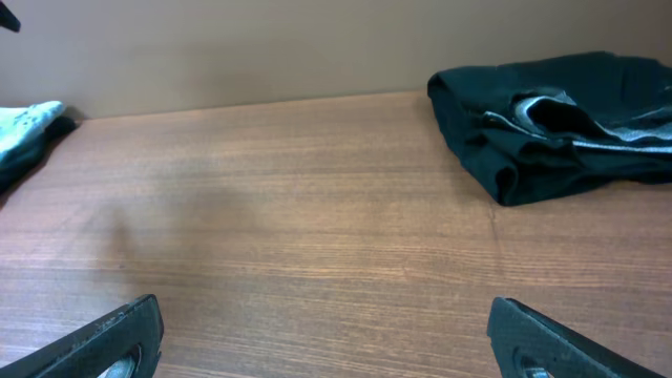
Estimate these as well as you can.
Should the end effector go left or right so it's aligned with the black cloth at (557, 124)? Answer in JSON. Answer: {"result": "right"}
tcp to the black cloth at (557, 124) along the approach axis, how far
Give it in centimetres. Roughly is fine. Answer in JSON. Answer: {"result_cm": 25}
